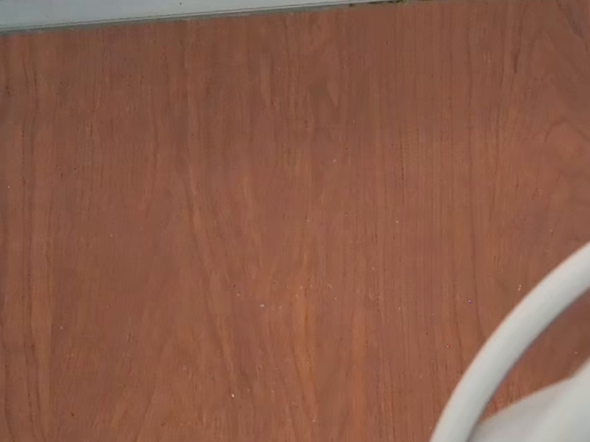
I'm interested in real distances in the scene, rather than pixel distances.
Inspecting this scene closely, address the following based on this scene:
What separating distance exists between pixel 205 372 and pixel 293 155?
0.427 feet

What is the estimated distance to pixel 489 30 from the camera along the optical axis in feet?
0.935

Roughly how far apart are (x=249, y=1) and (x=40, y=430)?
0.277 m

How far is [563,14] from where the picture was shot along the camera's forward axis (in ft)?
0.893

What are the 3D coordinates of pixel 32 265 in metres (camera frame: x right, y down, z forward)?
(-0.151, 0.029, 0.347)

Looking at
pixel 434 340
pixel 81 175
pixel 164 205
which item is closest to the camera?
pixel 434 340

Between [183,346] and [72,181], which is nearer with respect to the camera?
[183,346]

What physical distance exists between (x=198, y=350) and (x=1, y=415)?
12.4cm

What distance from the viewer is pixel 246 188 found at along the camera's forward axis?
1.028 feet

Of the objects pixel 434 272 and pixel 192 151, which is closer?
pixel 434 272

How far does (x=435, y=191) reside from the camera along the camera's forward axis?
10.80 inches

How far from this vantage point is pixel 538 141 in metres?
0.260

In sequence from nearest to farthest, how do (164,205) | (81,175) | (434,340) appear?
1. (434,340)
2. (164,205)
3. (81,175)

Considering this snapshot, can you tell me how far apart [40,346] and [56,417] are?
4.1cm

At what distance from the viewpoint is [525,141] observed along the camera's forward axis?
263 mm

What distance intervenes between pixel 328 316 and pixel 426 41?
0.544ft

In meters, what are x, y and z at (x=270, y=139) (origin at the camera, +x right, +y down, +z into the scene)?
(-0.011, -0.044, 0.316)

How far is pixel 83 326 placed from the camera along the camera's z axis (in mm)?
327

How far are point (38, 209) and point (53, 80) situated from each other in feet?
0.258

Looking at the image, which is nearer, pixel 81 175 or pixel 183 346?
pixel 183 346

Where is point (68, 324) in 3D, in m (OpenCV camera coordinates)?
(-0.128, 0.061, 0.331)

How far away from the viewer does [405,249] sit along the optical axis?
27.3 centimetres

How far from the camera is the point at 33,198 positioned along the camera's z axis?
0.358 meters
